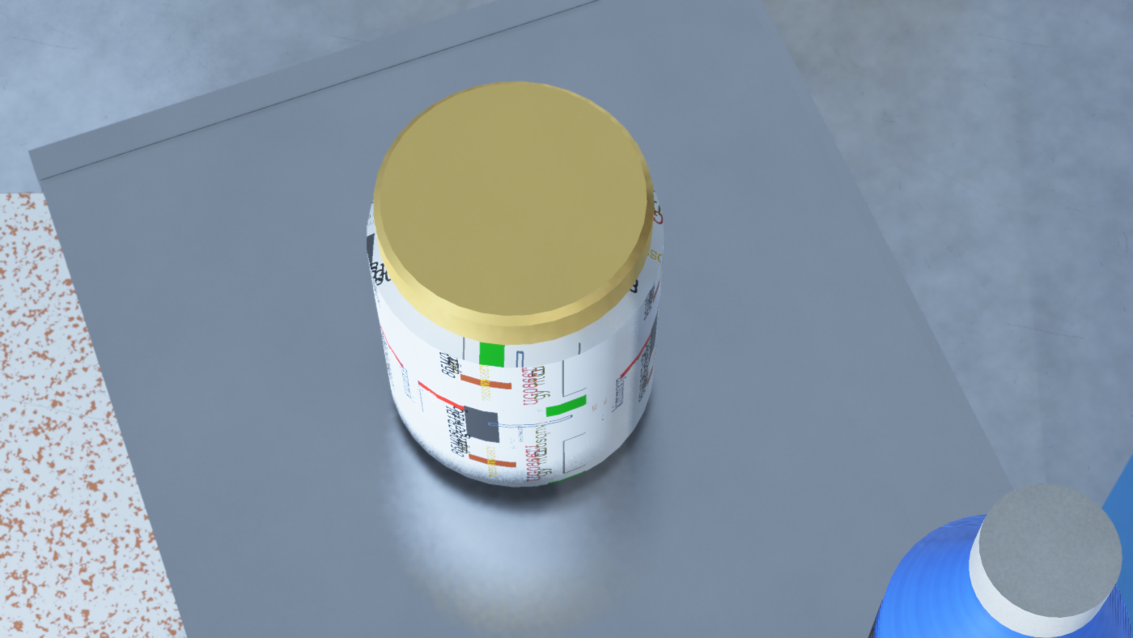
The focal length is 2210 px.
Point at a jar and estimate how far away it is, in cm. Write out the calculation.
Location: (517, 281)
Edge pixels: (377, 308), (662, 258)
Size in pixels = √((662 − 377)² + (308 − 258)²) = 289 px
Actual size ≈ 7.7 cm
Depth = focal length × actual size / size in pixels = 2210 × 7.7 / 289 = 58.9 cm
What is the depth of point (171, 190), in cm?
70.3
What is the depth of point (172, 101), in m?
2.508
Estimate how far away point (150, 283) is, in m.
0.689
